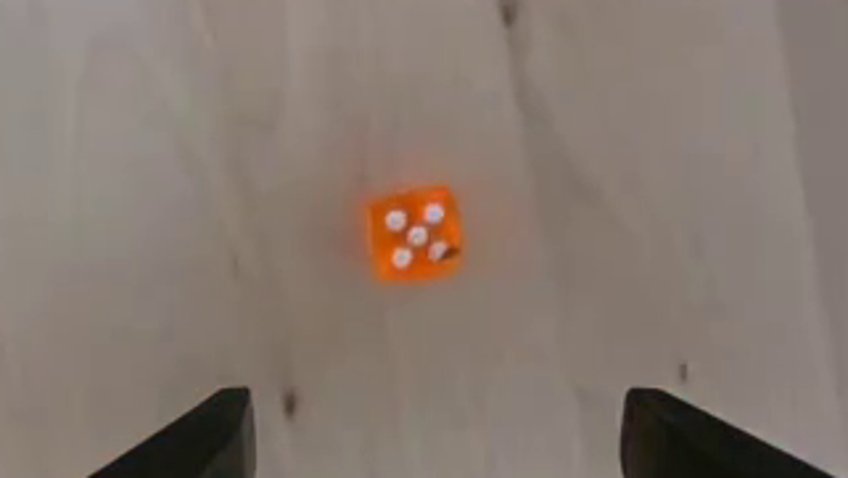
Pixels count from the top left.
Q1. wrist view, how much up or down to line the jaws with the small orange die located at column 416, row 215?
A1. up: 1.6 centimetres

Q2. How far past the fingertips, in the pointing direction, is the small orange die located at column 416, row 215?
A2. 4.4 centimetres

